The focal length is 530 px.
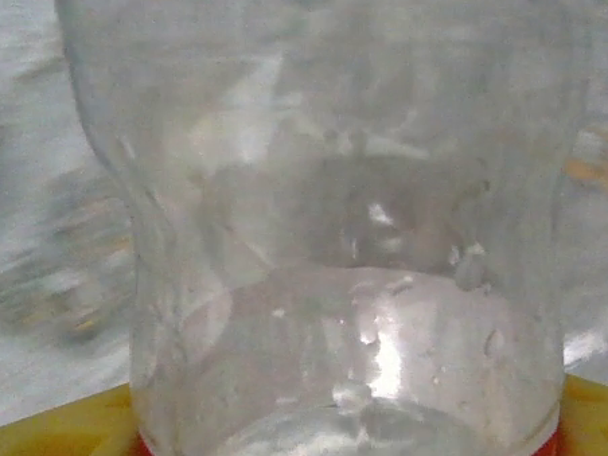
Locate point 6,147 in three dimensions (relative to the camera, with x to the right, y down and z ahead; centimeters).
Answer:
(-9.0, -2.5, 16.5)

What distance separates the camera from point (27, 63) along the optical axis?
0.509 ft

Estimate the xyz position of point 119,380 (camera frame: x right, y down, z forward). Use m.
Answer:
(-0.059, 0.049, 0.177)

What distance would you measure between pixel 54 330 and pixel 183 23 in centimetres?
10.8

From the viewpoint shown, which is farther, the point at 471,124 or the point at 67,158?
the point at 67,158

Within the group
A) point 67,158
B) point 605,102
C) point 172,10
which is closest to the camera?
point 605,102

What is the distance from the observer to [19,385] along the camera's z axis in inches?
7.44

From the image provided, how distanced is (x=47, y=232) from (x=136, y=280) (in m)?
0.033

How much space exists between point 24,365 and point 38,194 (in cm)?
6.1

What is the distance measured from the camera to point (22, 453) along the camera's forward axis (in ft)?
0.239

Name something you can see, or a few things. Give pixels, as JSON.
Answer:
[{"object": "clear red-labelled bottle", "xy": [332, 187]}]

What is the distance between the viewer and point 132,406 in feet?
0.264

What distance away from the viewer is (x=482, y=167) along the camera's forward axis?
128 millimetres

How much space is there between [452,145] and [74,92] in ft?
0.352

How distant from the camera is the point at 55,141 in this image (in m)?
0.160

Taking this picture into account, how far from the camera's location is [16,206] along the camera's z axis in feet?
0.556

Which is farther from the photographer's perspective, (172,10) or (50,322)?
(50,322)

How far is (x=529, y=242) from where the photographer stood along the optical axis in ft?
0.427
